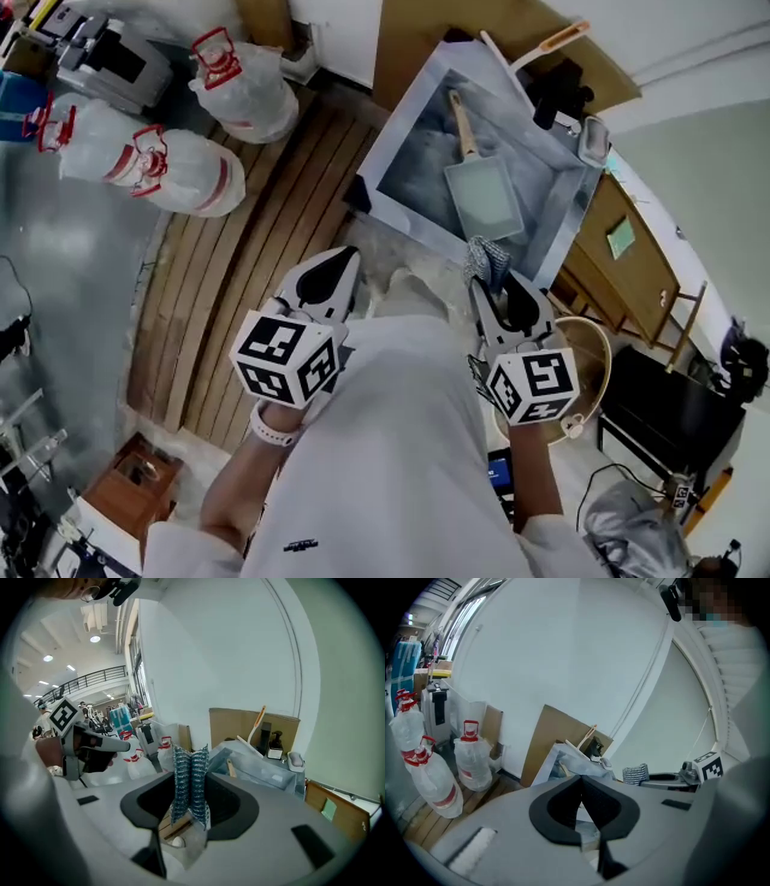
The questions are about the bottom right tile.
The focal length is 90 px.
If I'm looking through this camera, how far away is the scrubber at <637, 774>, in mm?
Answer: 177 mm
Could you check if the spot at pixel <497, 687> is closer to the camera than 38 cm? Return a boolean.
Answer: False
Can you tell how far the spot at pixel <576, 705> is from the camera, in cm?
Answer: 66.8 cm
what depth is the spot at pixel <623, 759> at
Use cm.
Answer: 82.8 cm
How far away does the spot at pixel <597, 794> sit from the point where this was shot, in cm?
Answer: 7.2 cm
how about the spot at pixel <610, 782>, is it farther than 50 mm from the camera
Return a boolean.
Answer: True
